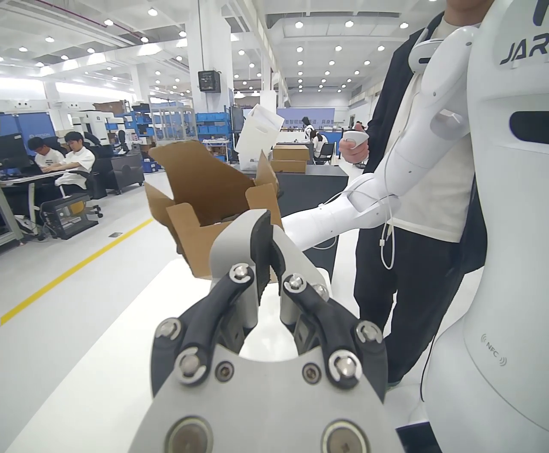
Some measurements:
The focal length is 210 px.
Query: How wide must the gripper open to fit around the carton located at (288,158)?
Options: 10.8 cm | 21.3 cm | 42.0 cm
Result: 21.3 cm
Query: Work out how far the carton located at (288,158) is from the camera's viewpoint.
Options: 39.6 cm | 22.9 cm | 68.5 cm | 118.5 cm
Result: 118.5 cm
